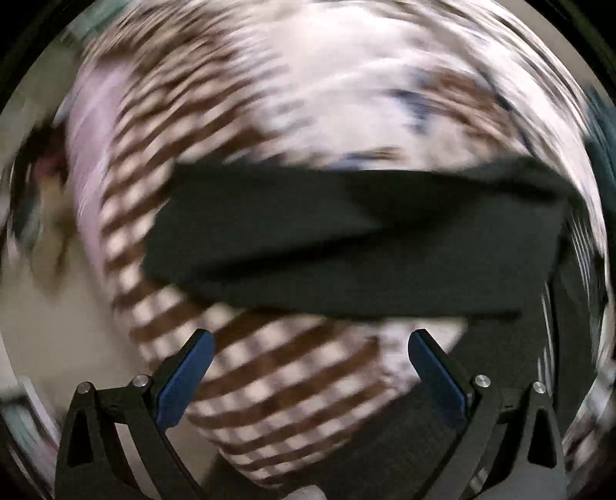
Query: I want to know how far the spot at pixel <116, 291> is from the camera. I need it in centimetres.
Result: Roughly 19.5 cm.
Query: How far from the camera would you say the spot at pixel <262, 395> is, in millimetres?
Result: 192 mm.
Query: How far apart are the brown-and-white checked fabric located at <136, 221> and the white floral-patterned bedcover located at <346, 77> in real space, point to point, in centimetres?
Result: About 26.9 cm, straight-line.
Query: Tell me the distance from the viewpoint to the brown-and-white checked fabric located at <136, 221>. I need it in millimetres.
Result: Roughly 193 mm.
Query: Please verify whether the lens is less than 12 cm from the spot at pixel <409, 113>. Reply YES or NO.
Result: NO
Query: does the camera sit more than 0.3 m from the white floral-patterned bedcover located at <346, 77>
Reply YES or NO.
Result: NO
